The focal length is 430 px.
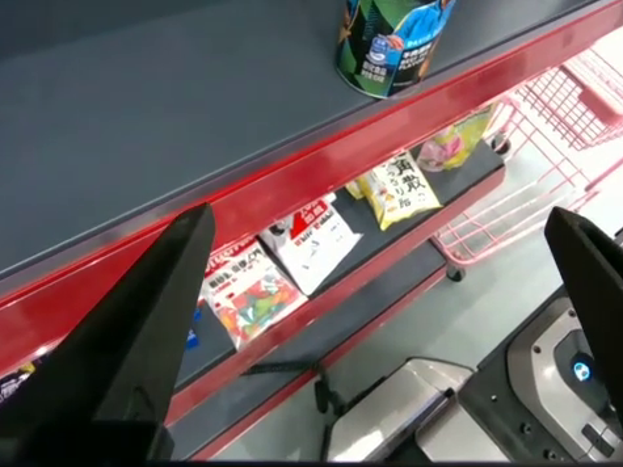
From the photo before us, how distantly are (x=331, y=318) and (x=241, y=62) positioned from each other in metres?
0.83

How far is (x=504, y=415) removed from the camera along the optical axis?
0.35 metres

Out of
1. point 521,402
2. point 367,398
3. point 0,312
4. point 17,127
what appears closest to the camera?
point 0,312

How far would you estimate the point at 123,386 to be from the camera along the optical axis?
78mm

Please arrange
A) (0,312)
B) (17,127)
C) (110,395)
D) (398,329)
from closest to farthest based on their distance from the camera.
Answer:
(110,395)
(0,312)
(17,127)
(398,329)

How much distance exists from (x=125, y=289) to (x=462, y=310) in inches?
51.22

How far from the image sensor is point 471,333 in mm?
1243

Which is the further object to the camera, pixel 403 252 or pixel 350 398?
pixel 350 398

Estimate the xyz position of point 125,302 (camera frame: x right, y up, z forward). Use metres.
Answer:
(-0.038, -0.014, 0.092)

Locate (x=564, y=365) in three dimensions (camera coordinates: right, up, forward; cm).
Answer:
(22.6, -11.8, 36.2)

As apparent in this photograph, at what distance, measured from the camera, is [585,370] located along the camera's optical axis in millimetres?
366

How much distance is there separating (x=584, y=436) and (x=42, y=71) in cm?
46.8

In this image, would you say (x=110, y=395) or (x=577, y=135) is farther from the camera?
(x=577, y=135)

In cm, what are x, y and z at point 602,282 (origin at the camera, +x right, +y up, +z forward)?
(6.8, -1.1, 9.3)

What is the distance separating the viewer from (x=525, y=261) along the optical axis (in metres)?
1.41

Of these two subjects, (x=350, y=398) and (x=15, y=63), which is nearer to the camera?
(x=15, y=63)

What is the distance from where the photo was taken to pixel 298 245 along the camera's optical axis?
2.152ft

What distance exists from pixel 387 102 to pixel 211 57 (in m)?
0.12

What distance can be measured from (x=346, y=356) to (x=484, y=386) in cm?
80.8

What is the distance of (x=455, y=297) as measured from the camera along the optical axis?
129.4 centimetres

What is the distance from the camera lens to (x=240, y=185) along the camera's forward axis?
0.26 meters

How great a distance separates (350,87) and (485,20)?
15.4 cm

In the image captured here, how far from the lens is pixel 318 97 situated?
0.29 metres
